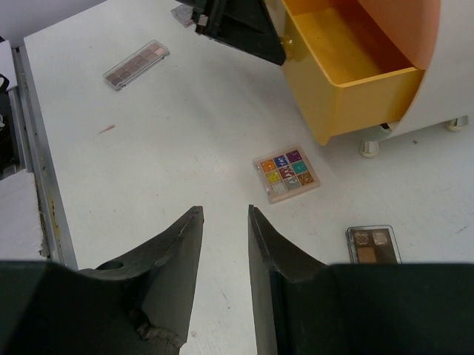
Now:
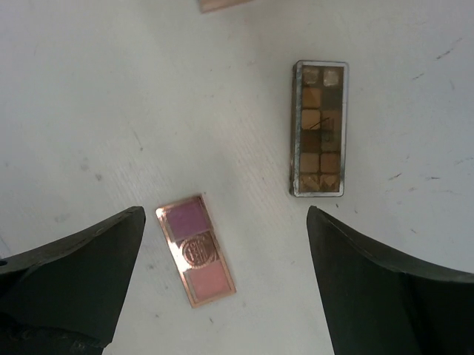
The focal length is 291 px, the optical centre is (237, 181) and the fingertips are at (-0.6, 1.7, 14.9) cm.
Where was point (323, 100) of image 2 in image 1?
[377, 257]
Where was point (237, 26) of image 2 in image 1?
[298, 209]
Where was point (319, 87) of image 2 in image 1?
[371, 246]
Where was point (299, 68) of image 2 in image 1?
[350, 233]
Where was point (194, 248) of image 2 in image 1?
out of view
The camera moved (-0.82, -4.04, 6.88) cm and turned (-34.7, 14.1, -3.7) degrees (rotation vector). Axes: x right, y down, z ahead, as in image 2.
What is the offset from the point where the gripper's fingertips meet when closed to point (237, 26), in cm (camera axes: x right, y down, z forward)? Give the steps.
In image 1: (298, 209)
Lens distortion: small
Without the rotation = (298, 209) rotated by (34.7, -14.1, 3.7) degrees = (231, 21)
Shift in x = 231 - 237 = -6 px, too small to triangulate
Depth by eye ~ 27.0 cm
Right of the camera ~ 0.0 cm
Down from the camera ~ -14.6 cm
From the fingertips = (right, down, depth) - fingertips = (0.0, -14.6, 27.0) - (-0.6, 1.7, 14.9) = (0.6, -16.3, 12.1) cm
If I closed now, would that point be between the fingertips? no
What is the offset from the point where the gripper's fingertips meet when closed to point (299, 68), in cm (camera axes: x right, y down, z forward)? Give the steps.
In image 1: (350, 233)
Lens distortion: small
Without the rotation = (350, 233) rotated by (34.7, -14.1, 3.7) degrees = (279, 55)
Shift in x = 279 - 299 = -20 px
Pixels from centre = 279 - 237 = 42 px
Depth = (focal length * move right - pixels from centre * move ahead) / shift = (291 * (-0.82) - 42 * 6.88) / (-20) = (-238.62 - 288.96) / (-20) = -527.58 / (-20) = 26.4 cm
Right of the camera ~ 5.7 cm
Down from the camera ~ -10.4 cm
From the fingertips = (right, down, depth) - fingertips = (5.7, -10.4, 26.4) - (-0.6, 1.7, 14.9) = (6.3, -12.1, 11.5) cm
If I closed now, would that point be between the fingertips? no
